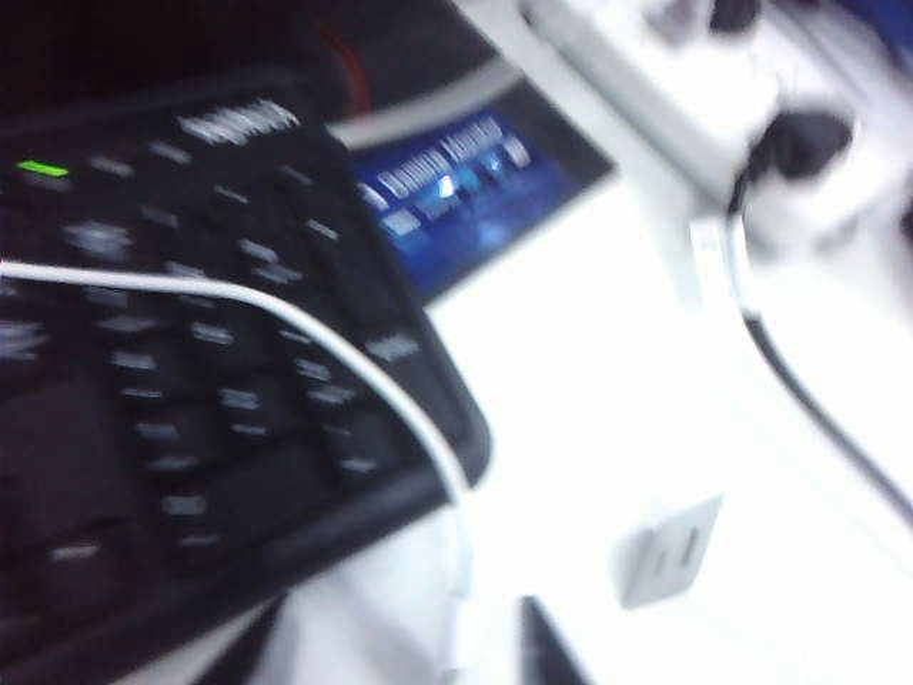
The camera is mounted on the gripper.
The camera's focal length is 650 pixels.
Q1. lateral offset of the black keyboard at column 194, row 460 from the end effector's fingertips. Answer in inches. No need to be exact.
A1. left 2

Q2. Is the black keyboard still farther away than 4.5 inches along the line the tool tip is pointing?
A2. No.

